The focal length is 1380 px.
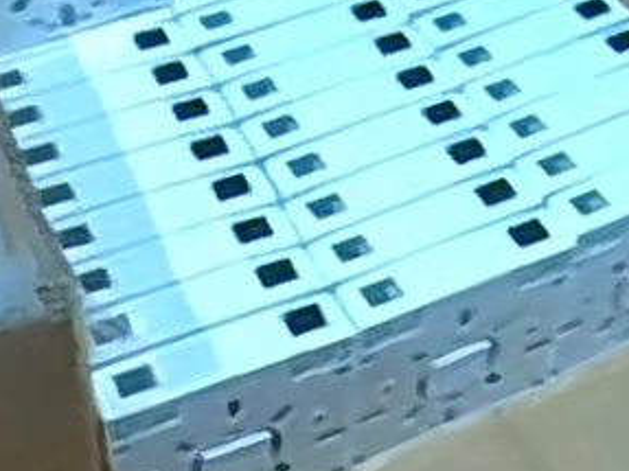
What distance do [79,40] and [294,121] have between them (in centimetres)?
9.7

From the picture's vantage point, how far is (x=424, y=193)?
1.615 feet

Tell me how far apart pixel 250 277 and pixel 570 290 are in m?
0.123

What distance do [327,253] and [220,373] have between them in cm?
5.9

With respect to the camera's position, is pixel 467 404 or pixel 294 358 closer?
pixel 294 358

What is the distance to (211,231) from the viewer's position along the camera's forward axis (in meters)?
0.478

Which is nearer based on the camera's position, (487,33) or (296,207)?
(296,207)

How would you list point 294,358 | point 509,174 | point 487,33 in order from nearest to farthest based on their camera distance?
1. point 294,358
2. point 509,174
3. point 487,33

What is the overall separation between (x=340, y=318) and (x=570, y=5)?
188 mm

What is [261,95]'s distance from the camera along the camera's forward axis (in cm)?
52.2

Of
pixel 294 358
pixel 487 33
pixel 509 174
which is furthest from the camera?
pixel 487 33

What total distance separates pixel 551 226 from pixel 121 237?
0.487ft

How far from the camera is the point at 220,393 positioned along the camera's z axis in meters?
0.446

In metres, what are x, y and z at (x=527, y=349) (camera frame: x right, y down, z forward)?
(0.079, 0.042, 0.515)

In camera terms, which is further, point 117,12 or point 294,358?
point 117,12

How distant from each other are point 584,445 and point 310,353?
5.61 inches

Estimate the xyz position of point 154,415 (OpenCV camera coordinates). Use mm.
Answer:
(-50, 57, 439)

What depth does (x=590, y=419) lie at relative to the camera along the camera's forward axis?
0.544 meters

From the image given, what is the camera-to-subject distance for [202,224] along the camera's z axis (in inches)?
18.89

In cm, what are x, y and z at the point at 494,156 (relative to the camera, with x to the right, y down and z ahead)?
(6.6, -2.9, 50.4)

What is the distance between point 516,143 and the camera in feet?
1.667

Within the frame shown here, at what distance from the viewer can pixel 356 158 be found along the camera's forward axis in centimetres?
50.1

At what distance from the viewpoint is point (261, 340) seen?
448mm
